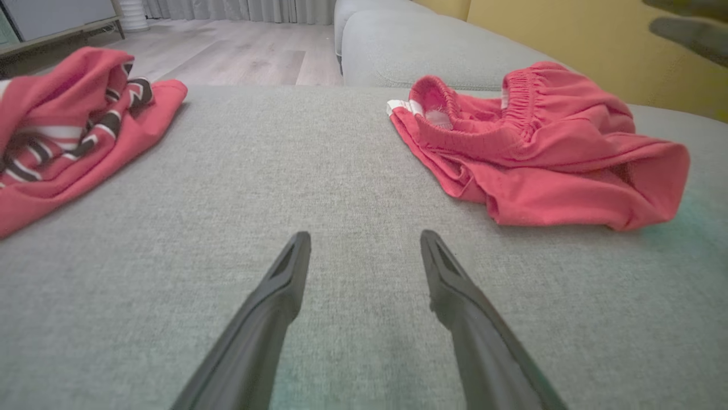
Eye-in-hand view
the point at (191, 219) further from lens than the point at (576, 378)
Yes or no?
yes
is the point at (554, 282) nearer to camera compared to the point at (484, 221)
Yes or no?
yes
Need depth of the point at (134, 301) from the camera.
approximately 124 millimetres
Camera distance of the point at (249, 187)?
approximately 180 millimetres
